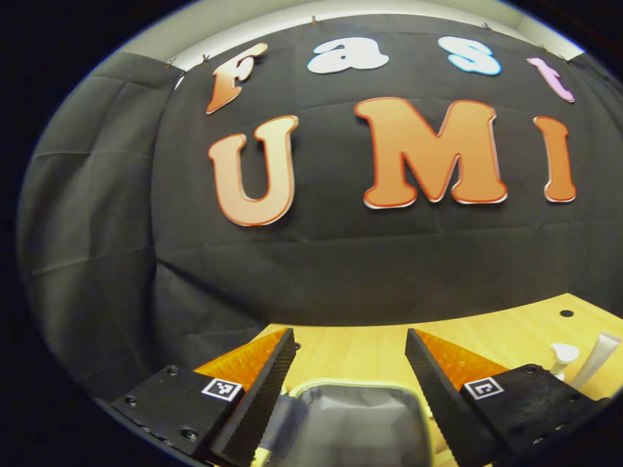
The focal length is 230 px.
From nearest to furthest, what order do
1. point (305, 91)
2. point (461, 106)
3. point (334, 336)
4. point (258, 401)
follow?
point (258, 401)
point (461, 106)
point (305, 91)
point (334, 336)

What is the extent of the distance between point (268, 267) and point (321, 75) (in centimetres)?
67.5

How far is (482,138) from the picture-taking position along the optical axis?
405 mm

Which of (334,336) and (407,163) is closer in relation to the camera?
(407,163)

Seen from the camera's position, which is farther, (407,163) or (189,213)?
(189,213)

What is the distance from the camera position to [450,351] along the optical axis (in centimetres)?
9.2

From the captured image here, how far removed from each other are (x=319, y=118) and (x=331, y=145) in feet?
0.323

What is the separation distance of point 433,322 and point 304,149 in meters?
0.711

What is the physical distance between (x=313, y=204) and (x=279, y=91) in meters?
0.416

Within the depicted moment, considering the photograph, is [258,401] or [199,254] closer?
[258,401]

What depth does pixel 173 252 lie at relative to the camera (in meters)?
0.794

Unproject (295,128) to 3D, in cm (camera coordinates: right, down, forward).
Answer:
(-5.5, -32.4, 55.4)

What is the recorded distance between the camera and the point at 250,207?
2.100 feet

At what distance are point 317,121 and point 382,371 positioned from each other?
74.9 centimetres

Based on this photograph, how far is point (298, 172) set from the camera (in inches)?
22.82

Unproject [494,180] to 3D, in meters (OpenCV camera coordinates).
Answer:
(0.478, -0.170, 0.433)

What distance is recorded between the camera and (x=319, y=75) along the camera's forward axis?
1.633 ft

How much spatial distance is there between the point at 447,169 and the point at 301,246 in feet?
1.508

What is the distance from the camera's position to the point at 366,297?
2.012ft

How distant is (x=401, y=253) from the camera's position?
1.817 feet

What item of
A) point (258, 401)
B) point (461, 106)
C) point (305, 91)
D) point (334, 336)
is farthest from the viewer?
point (334, 336)

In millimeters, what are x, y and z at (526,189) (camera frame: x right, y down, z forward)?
(598, -154, 401)

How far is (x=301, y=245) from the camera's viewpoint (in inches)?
24.67
